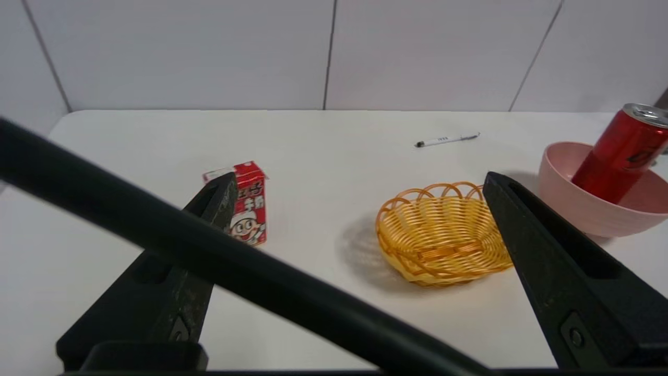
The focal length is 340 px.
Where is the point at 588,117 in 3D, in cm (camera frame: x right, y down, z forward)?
(55.1, -15.8, 71.8)

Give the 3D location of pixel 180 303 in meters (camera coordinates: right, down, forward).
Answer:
(-0.034, 0.025, 0.074)

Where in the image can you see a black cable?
(208, 261)

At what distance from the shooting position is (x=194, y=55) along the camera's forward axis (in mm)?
505

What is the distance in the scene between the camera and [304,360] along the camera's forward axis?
0.873ft

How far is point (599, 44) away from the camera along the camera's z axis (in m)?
0.623

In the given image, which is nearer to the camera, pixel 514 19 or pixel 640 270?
pixel 640 270

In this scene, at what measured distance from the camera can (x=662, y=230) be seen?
17.39 inches

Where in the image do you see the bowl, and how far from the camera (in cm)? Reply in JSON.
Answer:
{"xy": [568, 203], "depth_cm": 38.3}

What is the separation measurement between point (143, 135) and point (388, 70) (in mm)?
404

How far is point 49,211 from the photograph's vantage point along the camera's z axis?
0.354 metres

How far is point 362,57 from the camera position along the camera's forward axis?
556mm

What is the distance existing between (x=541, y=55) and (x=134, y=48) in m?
0.691

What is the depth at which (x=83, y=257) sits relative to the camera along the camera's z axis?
1.036 ft

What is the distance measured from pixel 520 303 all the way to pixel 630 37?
620mm

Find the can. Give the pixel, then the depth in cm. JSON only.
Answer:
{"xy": [619, 156], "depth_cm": 37.9}

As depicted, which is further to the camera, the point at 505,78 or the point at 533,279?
the point at 505,78

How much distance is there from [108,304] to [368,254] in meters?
0.305

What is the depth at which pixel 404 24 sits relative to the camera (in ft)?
1.749

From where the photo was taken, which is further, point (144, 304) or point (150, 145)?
point (150, 145)
